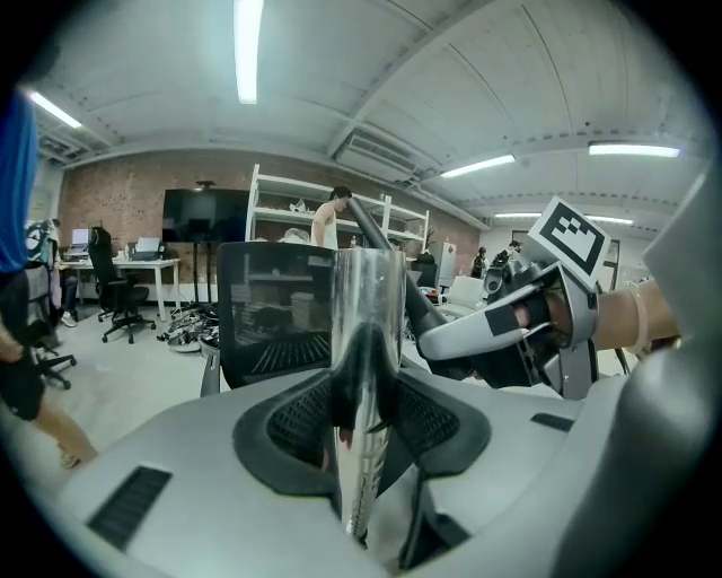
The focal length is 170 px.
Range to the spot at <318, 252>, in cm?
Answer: It's about 68.7 centimetres away.
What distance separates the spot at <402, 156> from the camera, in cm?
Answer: I'd say 250.2 centimetres.
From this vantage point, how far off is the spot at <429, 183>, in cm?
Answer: 380.8 centimetres or so.
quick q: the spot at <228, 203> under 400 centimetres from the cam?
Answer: Yes.
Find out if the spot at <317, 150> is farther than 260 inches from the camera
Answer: No.
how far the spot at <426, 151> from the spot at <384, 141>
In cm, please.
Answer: Straight line: 83.3 centimetres.
